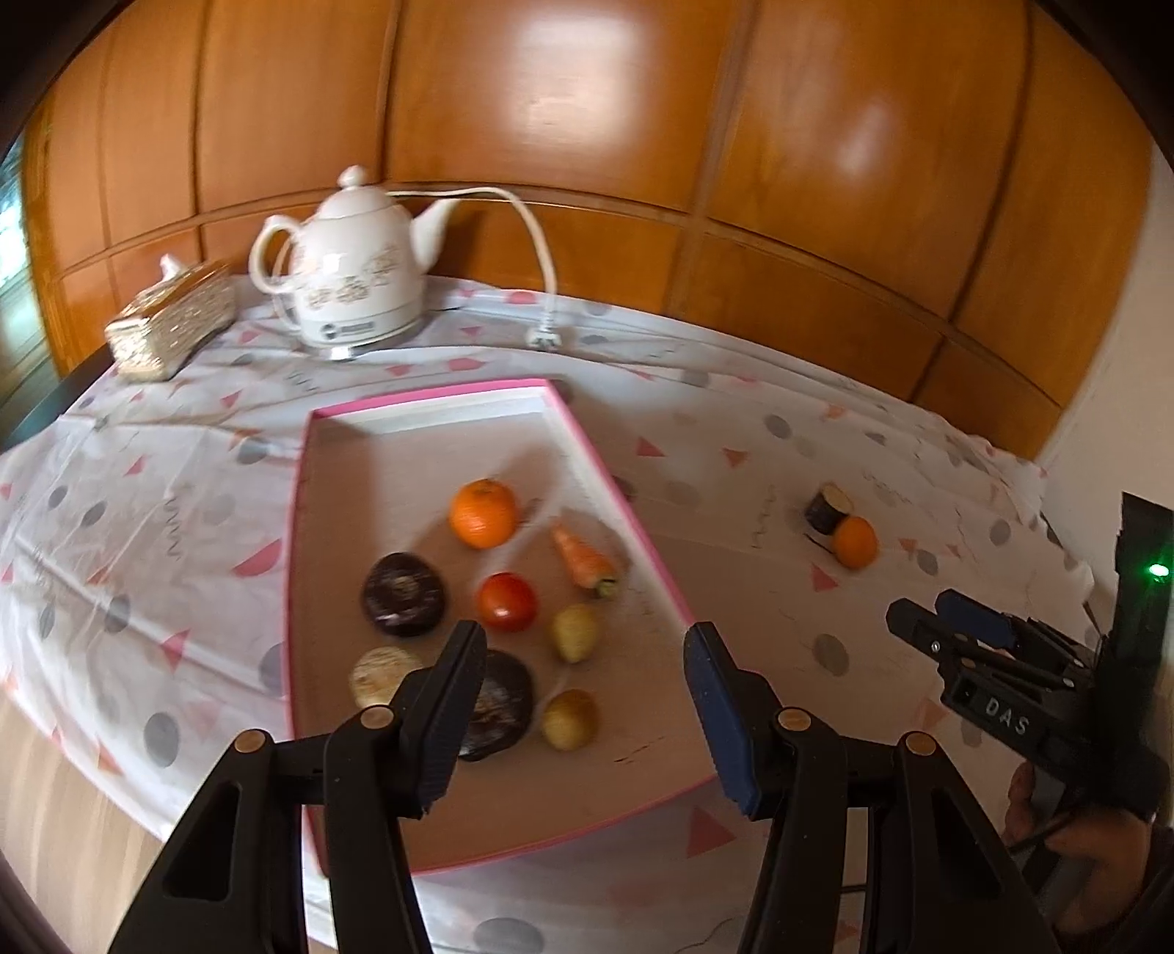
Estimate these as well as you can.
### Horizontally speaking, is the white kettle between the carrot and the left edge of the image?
yes

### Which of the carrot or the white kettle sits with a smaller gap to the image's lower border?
the carrot

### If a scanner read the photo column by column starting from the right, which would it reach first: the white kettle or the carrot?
the carrot

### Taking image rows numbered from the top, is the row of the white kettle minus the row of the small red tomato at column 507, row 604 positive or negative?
negative

